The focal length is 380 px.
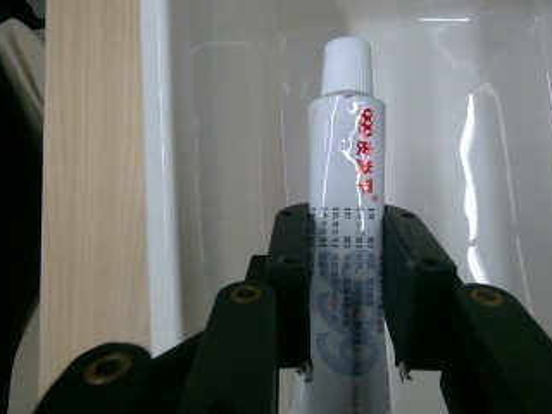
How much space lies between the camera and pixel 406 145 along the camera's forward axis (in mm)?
205

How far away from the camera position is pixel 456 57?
0.205 metres

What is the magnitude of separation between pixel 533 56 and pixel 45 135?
0.290 m

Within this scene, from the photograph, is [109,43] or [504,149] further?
[109,43]

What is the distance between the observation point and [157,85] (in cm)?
23.1

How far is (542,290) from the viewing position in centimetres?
18.8

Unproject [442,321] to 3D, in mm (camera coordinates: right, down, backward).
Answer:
(31, 22, -68)

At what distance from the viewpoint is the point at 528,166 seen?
0.194 m

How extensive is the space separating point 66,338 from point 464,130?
256 millimetres

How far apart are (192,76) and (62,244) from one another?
125 millimetres

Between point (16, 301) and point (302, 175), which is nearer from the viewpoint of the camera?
point (302, 175)

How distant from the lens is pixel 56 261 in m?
0.230

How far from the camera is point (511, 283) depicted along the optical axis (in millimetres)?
190

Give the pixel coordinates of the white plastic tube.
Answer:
(344, 173)

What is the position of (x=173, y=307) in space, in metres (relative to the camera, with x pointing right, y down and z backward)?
(-0.058, 0.057, -0.218)

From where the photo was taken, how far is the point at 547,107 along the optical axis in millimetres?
195

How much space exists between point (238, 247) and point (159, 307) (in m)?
0.057

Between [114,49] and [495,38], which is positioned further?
[114,49]
